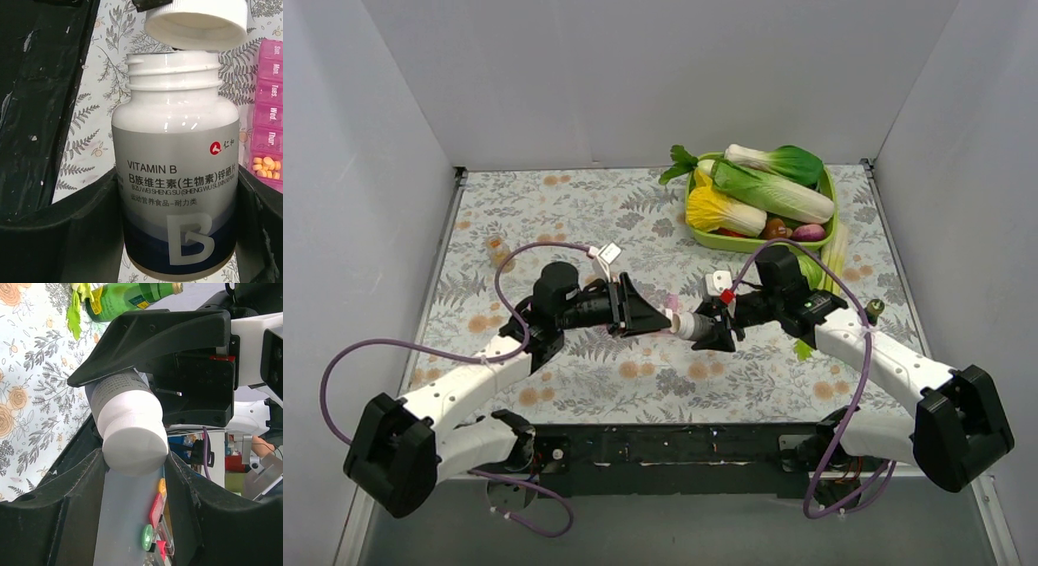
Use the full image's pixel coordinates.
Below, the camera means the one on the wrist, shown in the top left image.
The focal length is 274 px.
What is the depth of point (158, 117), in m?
0.09
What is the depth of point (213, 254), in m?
0.10
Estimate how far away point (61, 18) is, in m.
0.36
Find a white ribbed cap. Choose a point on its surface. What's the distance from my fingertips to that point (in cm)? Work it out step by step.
Where the fingertips would meet: pixel (180, 167), depth ~ 14.9 cm
White ribbed cap: pixel (196, 21), depth ~ 9.5 cm
Ahead = object depth - fingertip depth = 9.5 - 14.9 = -5.4 cm
Right of the fingertips ~ 0.6 cm
Down from the fingertips ~ -5.8 cm
Straight-line distance = sqrt(ahead**2 + right**2 + down**2) = sqrt((-5.4)**2 + 0.6**2 + (-5.8)**2) = 7.9 cm
